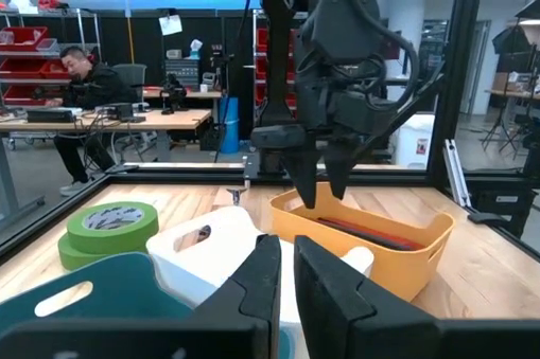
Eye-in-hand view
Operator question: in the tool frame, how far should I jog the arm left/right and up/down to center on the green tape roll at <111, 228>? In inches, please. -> 8.0 in left, 5.6 in down
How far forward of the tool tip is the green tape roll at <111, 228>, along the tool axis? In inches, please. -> 12.3 in
